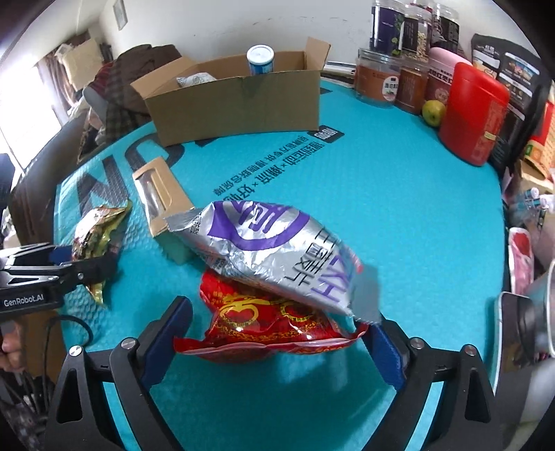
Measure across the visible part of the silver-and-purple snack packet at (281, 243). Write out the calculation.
True size ≈ 4.1 cm
Edges: (265, 289), (294, 208)
Size in pixels = √((294 − 265)² + (289 − 208)²) = 86 px
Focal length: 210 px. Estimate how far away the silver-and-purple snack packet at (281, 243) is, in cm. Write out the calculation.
Distance from the camera = focal length × true size ÷ size in pixels = 210 × 4.1 ÷ 86 = 10.0 cm
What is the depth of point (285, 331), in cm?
9.4
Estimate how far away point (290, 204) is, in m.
0.186
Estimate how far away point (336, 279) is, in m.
0.093
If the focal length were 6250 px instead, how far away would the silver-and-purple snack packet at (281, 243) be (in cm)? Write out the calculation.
Distance from the camera = focal length × true size ÷ size in pixels = 6250 × 4.1 ÷ 86 = 298.0 cm
